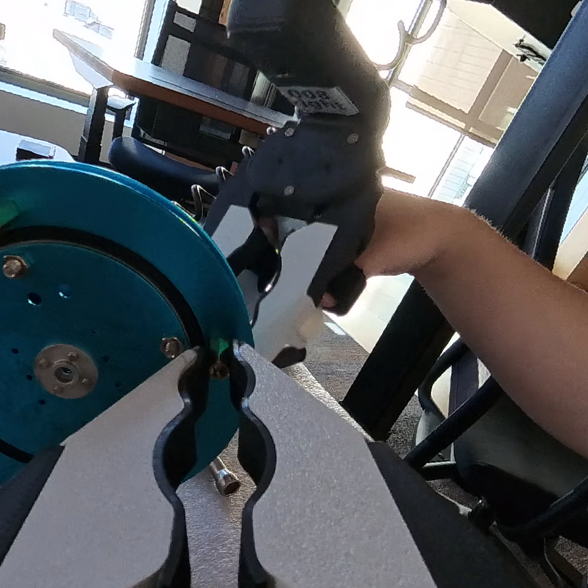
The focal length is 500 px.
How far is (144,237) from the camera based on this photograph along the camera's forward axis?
13.7 cm

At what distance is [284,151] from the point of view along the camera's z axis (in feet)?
1.019

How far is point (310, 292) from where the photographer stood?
263 millimetres

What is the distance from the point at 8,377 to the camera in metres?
0.142

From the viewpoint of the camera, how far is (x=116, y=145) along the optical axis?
6.624 feet

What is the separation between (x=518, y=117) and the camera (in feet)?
2.097

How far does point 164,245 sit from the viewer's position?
0.457ft

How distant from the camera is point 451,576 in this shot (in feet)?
0.221
